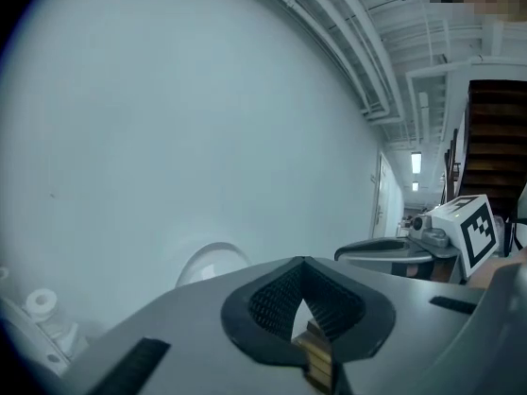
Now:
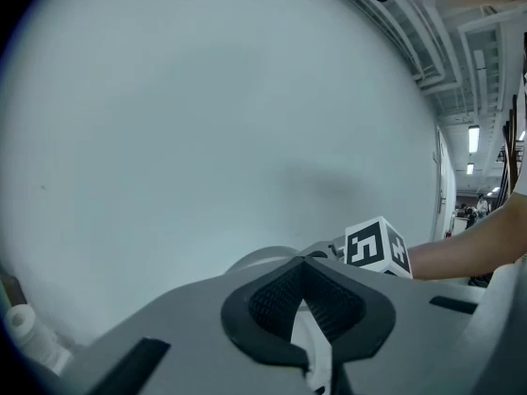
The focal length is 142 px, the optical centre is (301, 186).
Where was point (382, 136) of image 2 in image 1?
[310, 168]
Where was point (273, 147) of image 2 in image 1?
[222, 183]
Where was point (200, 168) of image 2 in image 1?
[178, 195]
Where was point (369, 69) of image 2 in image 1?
[310, 113]
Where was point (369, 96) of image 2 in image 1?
[303, 138]
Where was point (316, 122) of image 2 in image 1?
[254, 164]
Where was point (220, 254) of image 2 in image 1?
[188, 246]
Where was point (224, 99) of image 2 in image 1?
[193, 151]
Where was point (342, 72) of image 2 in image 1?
[282, 121]
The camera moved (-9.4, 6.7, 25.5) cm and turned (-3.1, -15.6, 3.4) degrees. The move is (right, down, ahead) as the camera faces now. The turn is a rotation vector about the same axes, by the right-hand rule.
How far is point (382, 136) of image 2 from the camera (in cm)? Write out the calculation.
Match in image 1: (310, 168)
Lens distortion: too large to triangulate
Estimated depth ≈ 61.8 cm
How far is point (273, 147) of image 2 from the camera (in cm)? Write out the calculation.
Match in image 1: (222, 183)
Lens distortion: too large to triangulate
Estimated depth ≈ 34.6 cm
